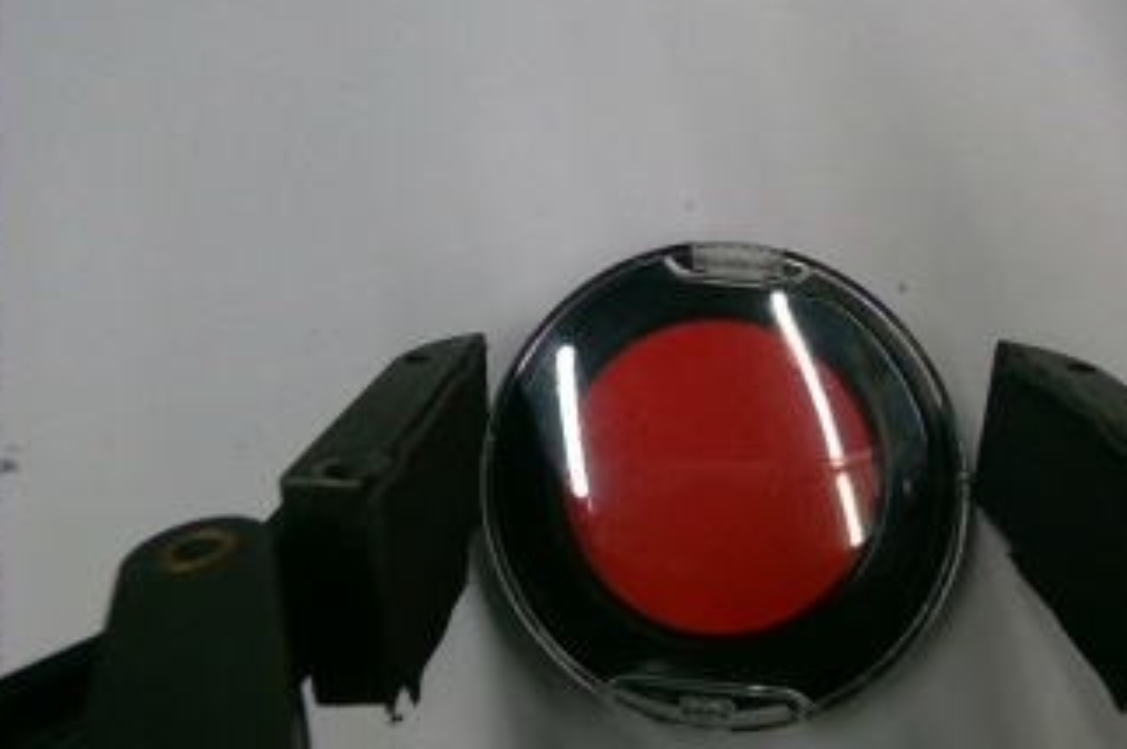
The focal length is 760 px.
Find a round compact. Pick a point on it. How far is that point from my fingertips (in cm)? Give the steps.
Where the fingertips would meet: pixel (719, 387), depth ≈ 11.2 cm
Round compact: pixel (726, 477), depth ≈ 9.7 cm
Forward = object depth - fingertip depth = 9.7 - 11.2 = -1.5 cm
Right of the fingertips ≈ 0.0 cm
Down from the fingertips ≈ 1.0 cm
Straight-line distance = sqrt(forward^2 + right^2 + down^2) = sqrt((-1.5)^2 + 0.0^2 + 1.0^2) = 1.8 cm
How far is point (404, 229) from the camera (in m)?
0.115
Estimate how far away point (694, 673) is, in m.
0.090
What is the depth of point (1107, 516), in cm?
6.9
